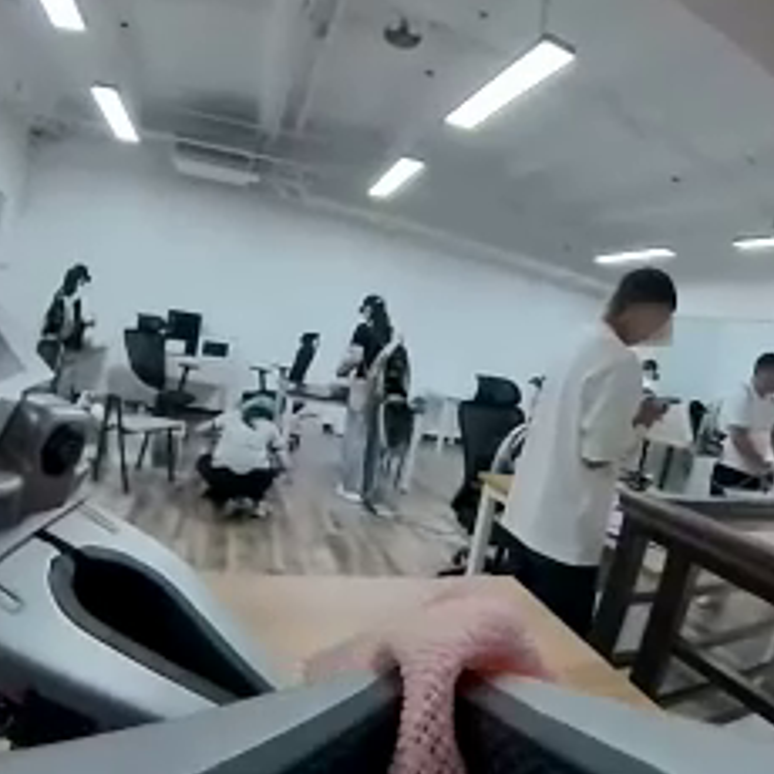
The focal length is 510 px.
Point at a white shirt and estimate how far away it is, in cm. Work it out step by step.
Location: (580, 432)
Edges: (545, 557), (611, 331)
Apparent size = sqrt((611 - 545)^2 + (557 - 331)^2) = 235 px
Actual size ≈ 68.6 cm
Depth = focal length * actual size / apparent size = 510 * 68.6 / 235 = 148.9 cm
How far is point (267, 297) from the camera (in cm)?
569.2
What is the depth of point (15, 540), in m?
0.116
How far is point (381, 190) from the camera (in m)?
5.157
